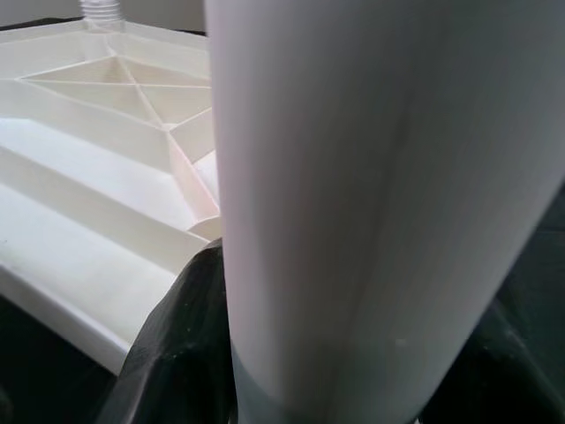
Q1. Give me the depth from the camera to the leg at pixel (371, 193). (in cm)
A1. 4.8 cm

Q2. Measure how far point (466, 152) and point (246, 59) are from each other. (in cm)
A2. 3.0 cm

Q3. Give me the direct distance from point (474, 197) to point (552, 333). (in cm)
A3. 18.6 cm

